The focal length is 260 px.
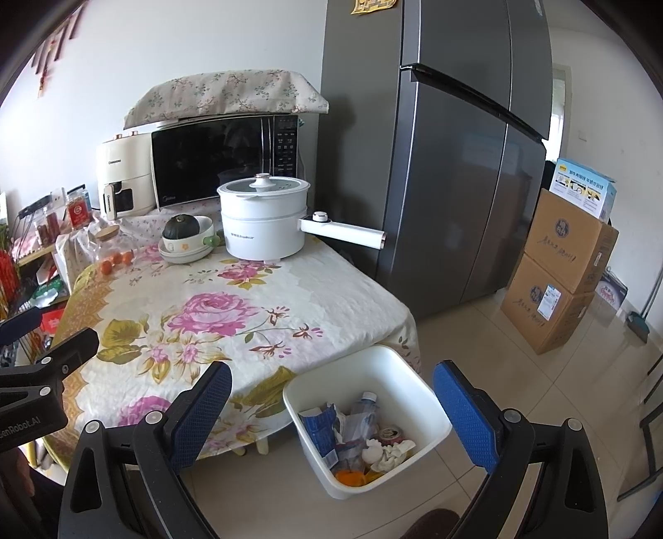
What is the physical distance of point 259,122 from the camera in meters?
0.60

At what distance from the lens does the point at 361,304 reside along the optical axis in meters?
0.49

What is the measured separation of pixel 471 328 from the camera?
2.950 feet

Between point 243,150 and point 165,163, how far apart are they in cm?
23.7

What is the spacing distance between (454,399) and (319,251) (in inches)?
24.16

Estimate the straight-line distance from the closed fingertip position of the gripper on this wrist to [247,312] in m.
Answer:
0.36

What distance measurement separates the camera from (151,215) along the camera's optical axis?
0.64 meters

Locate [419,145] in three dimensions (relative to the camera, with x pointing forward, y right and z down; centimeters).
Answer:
(49.7, 20.0, -33.9)

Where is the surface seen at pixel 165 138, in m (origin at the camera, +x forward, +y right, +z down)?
(0.499, -0.467, -0.427)

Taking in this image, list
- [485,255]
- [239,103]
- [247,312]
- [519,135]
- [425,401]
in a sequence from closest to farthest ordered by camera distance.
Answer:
[425,401], [247,312], [239,103], [519,135], [485,255]

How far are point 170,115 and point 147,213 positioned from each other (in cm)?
36.5

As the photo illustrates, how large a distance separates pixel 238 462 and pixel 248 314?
0.37 meters

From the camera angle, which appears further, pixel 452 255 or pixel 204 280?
pixel 452 255

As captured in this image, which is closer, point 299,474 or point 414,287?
point 299,474

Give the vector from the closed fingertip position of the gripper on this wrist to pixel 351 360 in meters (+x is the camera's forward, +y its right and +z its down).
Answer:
(0.329, 0.033, 0.089)

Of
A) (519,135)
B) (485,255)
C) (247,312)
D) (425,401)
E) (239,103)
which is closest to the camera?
(425,401)

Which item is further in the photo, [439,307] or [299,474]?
[439,307]

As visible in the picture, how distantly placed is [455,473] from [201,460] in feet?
2.04

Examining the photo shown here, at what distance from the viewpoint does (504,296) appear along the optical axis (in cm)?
108.9

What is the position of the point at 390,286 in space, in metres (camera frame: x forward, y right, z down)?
(0.714, 0.164, -0.015)

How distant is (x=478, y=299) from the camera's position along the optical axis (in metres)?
1.06

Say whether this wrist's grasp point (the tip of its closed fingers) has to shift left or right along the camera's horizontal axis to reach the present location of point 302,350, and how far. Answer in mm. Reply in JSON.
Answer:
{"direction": "left", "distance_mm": 48}

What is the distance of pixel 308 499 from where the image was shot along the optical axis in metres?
0.42

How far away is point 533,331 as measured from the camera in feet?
2.67

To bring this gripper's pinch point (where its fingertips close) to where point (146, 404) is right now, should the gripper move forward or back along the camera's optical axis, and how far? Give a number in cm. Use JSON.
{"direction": "forward", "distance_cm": 13.8}

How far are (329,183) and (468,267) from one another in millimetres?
615

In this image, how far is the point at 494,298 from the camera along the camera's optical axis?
42.84 inches
